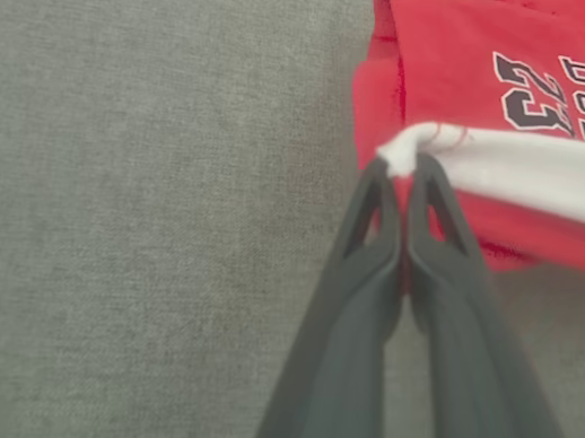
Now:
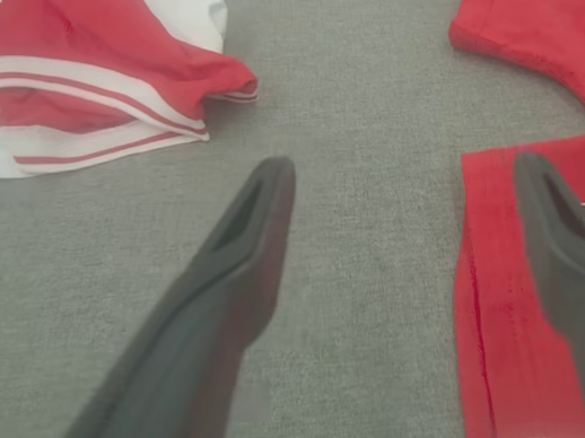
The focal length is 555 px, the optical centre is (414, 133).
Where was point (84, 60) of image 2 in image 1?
out of view
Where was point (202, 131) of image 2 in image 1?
out of view
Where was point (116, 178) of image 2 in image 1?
out of view
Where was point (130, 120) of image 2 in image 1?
out of view
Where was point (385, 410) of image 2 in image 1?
[190, 279]
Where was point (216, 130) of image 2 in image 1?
out of view
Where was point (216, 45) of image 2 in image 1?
out of view
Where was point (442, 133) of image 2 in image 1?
out of view
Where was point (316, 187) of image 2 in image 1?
[160, 11]
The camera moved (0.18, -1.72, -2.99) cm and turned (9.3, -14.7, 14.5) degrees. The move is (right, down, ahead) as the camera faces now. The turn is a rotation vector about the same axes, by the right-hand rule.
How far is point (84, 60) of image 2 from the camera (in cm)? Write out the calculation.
Match in image 1: out of view, so can't triangulate
Depth ≈ 27.2 cm
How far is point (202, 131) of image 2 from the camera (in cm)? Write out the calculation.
Match in image 1: out of view, so can't triangulate
Depth ≈ 26.7 cm
